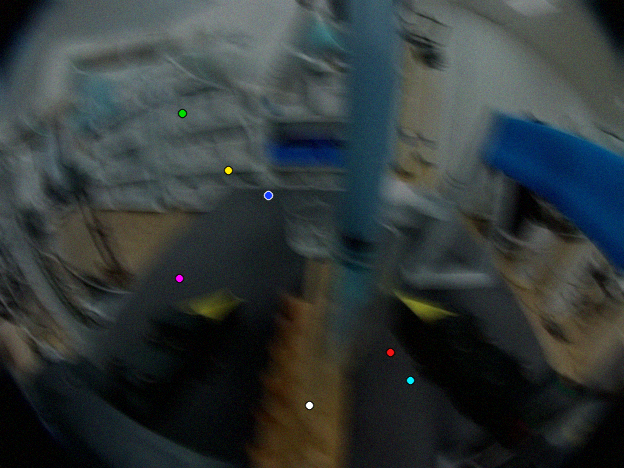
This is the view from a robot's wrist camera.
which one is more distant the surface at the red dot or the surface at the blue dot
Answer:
the surface at the blue dot
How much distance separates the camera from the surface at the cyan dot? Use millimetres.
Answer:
about 182 mm
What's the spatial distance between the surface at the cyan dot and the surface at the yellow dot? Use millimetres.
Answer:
about 2321 mm
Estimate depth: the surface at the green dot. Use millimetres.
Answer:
about 1577 mm
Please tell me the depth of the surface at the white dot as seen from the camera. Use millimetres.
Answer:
about 109 mm
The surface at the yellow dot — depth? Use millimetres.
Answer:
about 2112 mm
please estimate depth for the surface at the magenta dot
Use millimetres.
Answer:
about 321 mm
